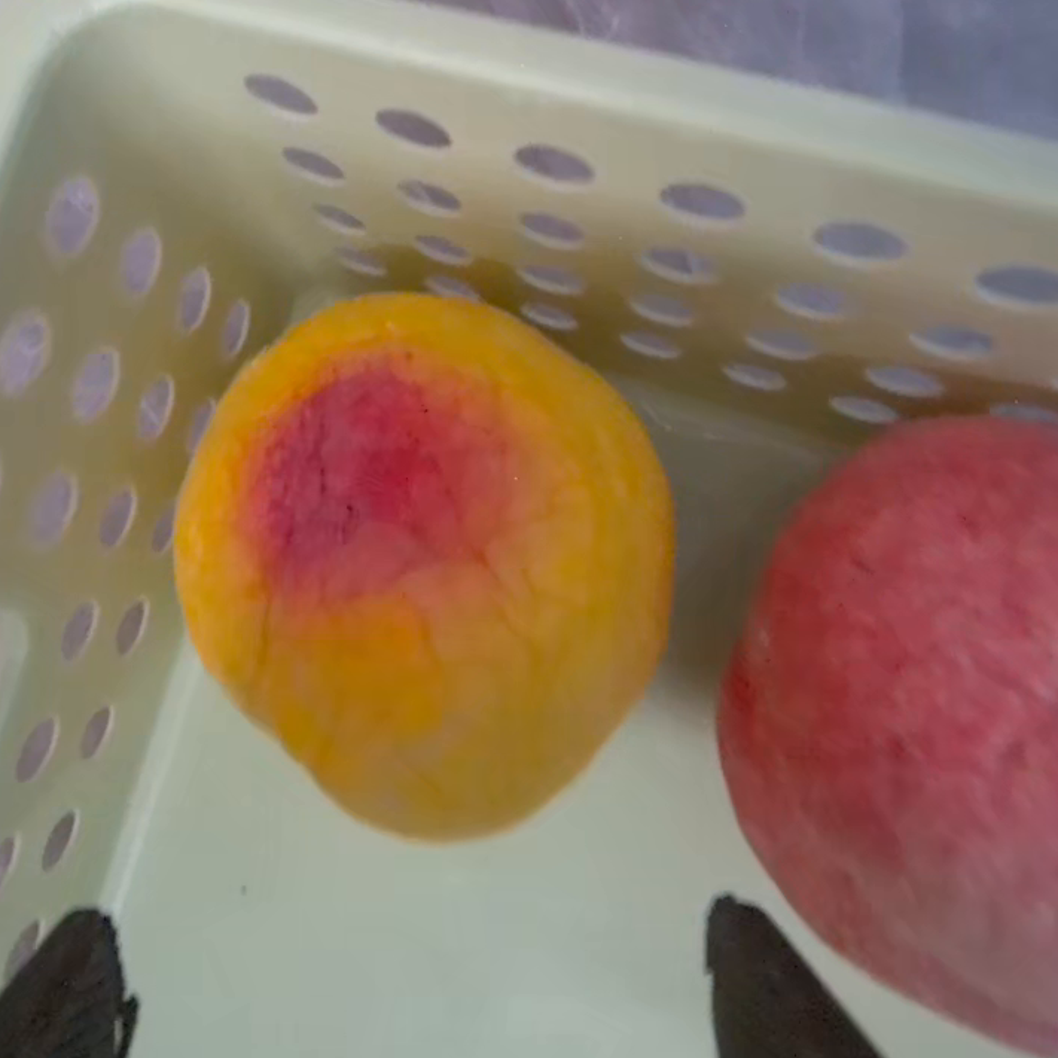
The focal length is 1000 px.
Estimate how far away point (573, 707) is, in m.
0.114
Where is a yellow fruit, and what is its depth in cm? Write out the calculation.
Location: (427, 491)
Endpoints: (246, 368), (611, 733)
Span in the image = √((611 − 246)² + (733 − 368)²) = 516 px
Actual span ≈ 6.0 cm
Distance from the camera = focal length × actual span / span in the image = 1000 × 6.0 / 516 = 11.6 cm
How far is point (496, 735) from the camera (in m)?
0.111
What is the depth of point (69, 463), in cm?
12.3
